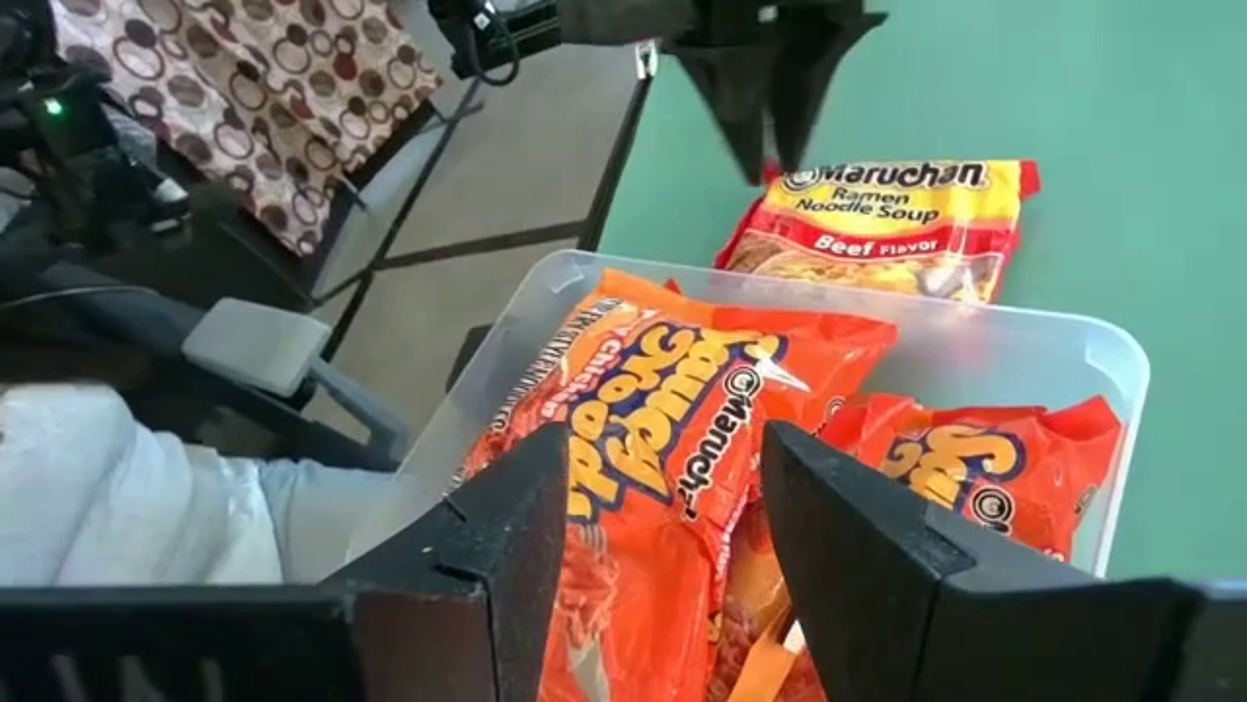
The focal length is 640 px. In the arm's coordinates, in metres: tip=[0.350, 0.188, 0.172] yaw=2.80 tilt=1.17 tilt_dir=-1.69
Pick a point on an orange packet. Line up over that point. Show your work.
Orange packet: at (663, 468)
Spot straight below the gripper: below the picture
Error right in the picture ≈ -0.025 m
Error up in the picture ≈ 0.036 m
Picture right, in the arm's axes = (cos(yaw), sin(yaw)) = (cos(2.80), sin(2.80)) = (-0.942, 0.335)
Picture up, in the arm's axes = (-sin(yaw), cos(yaw)) = (-0.335, -0.942)
Move = error right · picture right + error up · picture up = -0.025 · (-0.942, 0.335) + 0.036 · (-0.335, -0.942) = (0.011, -0.042) m
New position = tip + move = (0.350, 0.188) + (0.011, -0.042) = (0.361, 0.146) m
Length of the move = √(0.011² + (-0.042)²) = 0.043 m
Already lined up (within 0.02 m)? 0.043 ≥ 0.02, so no
